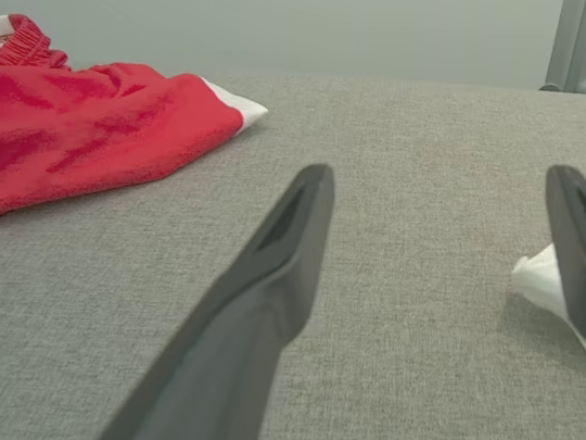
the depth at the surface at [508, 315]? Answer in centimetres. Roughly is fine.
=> 22 cm
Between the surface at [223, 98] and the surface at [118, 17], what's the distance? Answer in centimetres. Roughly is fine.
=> 38 cm
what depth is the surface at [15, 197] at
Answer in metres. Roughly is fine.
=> 0.28 m
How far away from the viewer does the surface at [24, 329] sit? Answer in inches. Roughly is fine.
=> 10 in
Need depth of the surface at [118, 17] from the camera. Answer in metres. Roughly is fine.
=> 0.66 m
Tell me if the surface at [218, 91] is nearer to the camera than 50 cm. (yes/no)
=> yes
